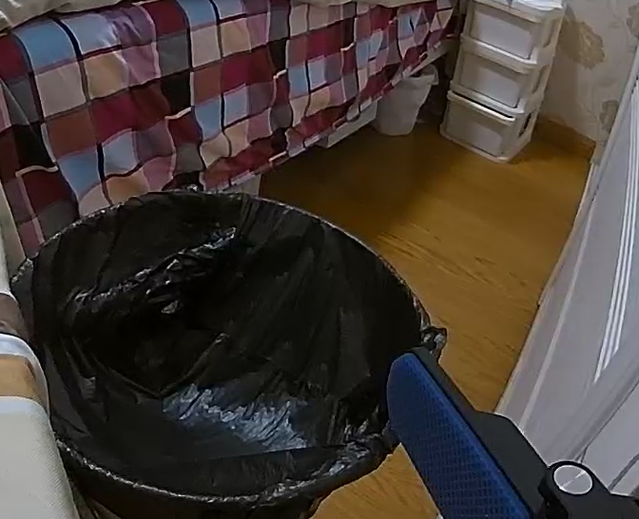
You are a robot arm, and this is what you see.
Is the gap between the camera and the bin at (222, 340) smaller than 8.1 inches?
No.
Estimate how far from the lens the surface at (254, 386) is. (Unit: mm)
Approximately 458 millimetres.
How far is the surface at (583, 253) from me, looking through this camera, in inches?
Approximately 36.5 inches.
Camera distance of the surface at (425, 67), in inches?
Approximately 68.6 inches.
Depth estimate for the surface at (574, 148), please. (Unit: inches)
Approximately 80.3 inches.
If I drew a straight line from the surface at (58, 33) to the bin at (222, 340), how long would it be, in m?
Approximately 0.414 metres.
